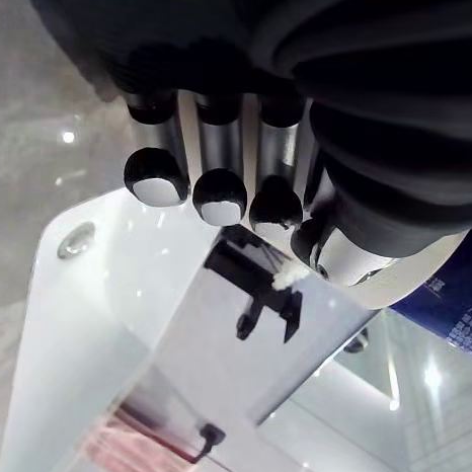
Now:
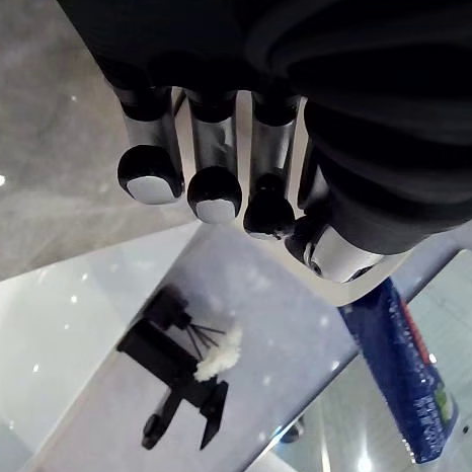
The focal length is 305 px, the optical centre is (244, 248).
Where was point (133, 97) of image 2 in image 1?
on the gripper
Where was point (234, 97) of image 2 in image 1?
on the gripper
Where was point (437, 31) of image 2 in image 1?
on the gripper
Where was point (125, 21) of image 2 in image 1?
on the gripper
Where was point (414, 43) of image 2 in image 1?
on the gripper
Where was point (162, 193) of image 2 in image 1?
on the gripper
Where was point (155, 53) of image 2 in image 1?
on the gripper
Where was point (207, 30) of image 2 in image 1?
on the gripper
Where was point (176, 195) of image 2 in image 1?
on the gripper
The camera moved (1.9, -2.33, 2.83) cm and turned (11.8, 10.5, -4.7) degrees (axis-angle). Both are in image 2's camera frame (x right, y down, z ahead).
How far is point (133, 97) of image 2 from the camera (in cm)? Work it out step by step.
Same point in image 1: it moves with the camera, so can't triangulate
Estimated depth ~ 9.2 cm
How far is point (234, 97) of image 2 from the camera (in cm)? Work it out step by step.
Same point in image 1: it moves with the camera, so can't triangulate
Estimated depth ~ 10.3 cm
